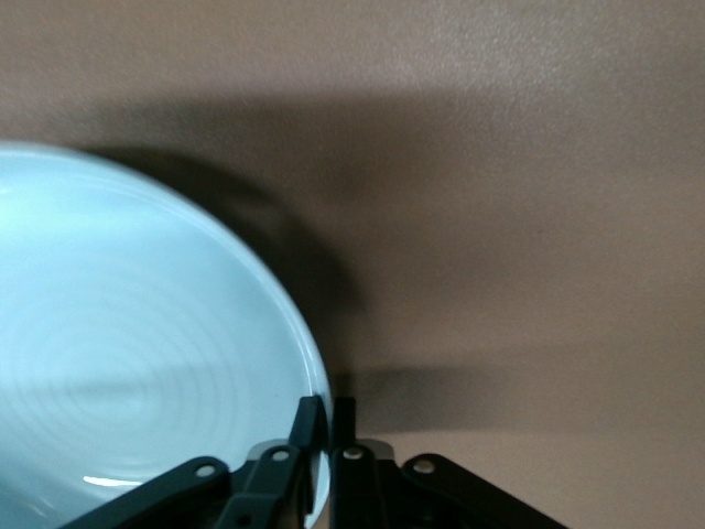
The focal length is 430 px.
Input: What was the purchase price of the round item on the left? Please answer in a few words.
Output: Cannot be determined from the photo.
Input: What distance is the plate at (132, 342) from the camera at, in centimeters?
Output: 15.5 centimetres
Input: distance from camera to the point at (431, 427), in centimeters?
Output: 16.2 centimetres
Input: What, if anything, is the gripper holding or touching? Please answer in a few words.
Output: The rim of a pale blue plate.
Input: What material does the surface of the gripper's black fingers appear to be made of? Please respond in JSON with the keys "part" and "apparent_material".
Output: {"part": "black gripper fingers", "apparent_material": "plastic or coated metal"}
